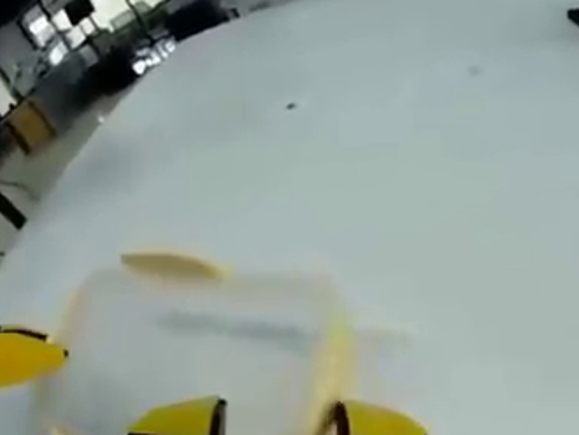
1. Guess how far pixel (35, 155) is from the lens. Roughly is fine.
403 centimetres, roughly.
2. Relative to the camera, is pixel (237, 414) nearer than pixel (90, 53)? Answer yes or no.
Yes.
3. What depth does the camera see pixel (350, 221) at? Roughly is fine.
The camera is 26 centimetres from pixel (350, 221).
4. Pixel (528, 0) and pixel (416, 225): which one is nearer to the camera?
Pixel (416, 225) is closer.
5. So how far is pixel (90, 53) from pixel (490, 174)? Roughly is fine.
About 539 centimetres.
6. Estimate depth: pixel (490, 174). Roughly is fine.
Roughly 24 centimetres.
